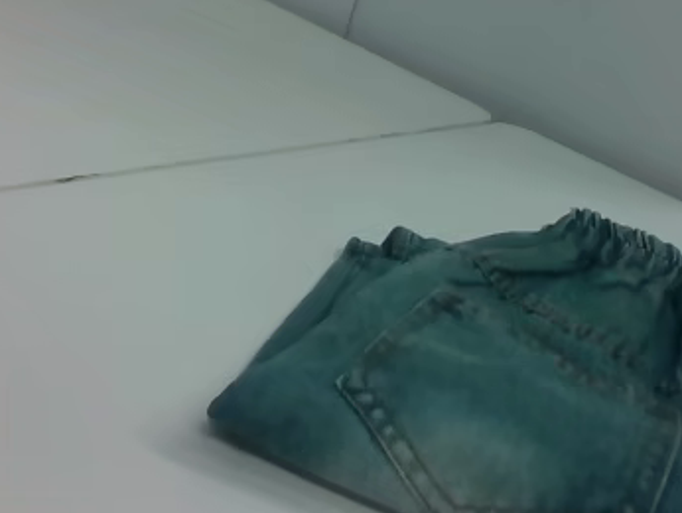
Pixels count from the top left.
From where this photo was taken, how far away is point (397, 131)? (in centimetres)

Roughly 86.8 centimetres from the viewpoint.

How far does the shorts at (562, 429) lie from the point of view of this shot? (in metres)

0.465 metres.

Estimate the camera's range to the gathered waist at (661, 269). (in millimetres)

589 millimetres, roughly.

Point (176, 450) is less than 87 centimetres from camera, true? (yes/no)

Yes.

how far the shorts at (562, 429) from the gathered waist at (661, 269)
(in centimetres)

15.6 centimetres or so.

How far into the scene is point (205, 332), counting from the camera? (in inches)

The depth is 20.1 inches.

